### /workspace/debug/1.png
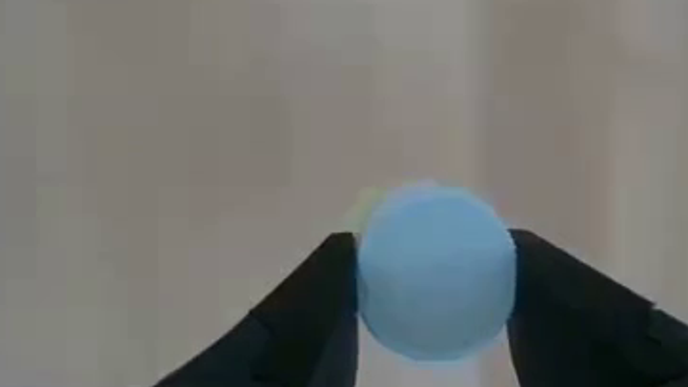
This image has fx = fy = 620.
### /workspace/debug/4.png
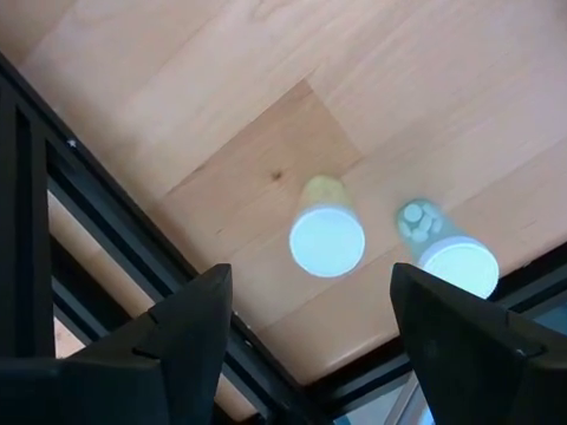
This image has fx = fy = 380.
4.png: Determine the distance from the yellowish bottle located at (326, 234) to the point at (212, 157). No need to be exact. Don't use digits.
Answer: Three inches.
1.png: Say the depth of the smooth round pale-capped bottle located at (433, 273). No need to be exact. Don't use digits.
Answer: Four inches.
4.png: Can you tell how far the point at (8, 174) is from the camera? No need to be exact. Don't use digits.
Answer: Six inches.
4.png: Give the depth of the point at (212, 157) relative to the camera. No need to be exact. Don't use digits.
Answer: Eight inches.
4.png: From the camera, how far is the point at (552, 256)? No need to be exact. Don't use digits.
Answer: Eight inches.
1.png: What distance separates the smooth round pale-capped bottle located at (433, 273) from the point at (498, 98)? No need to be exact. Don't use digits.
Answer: Five inches.
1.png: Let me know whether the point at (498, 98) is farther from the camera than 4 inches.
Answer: Yes.
